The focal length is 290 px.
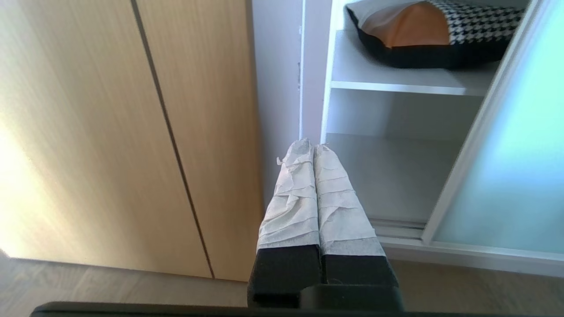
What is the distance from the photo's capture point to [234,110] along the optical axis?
0.475 metres

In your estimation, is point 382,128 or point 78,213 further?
point 382,128

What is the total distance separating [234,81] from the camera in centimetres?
44.2

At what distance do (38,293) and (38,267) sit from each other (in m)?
0.095

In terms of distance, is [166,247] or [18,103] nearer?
[18,103]

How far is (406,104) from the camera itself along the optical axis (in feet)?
4.029

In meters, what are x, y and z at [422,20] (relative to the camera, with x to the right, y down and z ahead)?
(0.346, -0.352, 0.704)

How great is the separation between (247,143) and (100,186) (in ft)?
1.229

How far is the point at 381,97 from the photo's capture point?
48.25 inches

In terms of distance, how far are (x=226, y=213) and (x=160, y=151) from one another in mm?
201

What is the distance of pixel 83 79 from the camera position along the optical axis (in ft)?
1.515

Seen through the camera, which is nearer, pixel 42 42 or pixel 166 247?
pixel 42 42

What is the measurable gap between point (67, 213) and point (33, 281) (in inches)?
16.75

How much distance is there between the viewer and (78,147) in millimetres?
562

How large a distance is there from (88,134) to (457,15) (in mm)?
874

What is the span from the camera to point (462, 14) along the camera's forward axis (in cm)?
70.7

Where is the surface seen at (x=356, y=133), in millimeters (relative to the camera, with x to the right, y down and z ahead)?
(348, -138, 1351)

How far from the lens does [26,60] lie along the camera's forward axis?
0.451m

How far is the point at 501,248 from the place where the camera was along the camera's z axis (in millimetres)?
888

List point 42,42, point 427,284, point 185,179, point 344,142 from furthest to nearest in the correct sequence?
1. point 344,142
2. point 427,284
3. point 185,179
4. point 42,42

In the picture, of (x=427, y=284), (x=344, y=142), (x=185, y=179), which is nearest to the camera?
(x=185, y=179)

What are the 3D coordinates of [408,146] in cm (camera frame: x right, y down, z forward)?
(56.4, -7.2, 127.9)

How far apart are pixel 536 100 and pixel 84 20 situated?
82.8 centimetres
